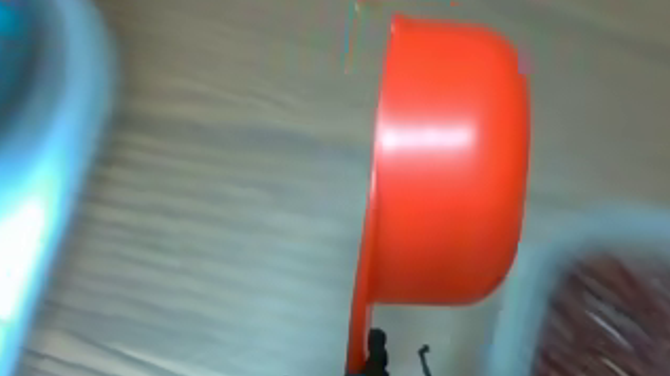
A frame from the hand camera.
Need to know the nearer one: the scale at <24, 165> or the tub at <540, 290>.
(a) the scale
(b) the tub
(b)
I'd like the distance from the camera to the red scoop at <444, 165>.
(a) 3.4 cm
(b) 11.7 cm
(c) 6.3 cm
(b)
Give me the direct distance from point <639, 265> to the tub at <540, 290>.
(a) 59.2 cm
(b) 27.0 cm
(c) 5.6 cm
(d) 12.3 cm
(c)
For this image, determine the depth of point <442, 79>.
(a) 4.5 cm
(b) 2.7 cm
(c) 12.0 cm
(d) 7.3 cm
(c)
For this image, determine the depth of point <394, 142>.
(a) 11.8 cm
(b) 5.5 cm
(c) 1.2 cm
(d) 2.6 cm
(a)
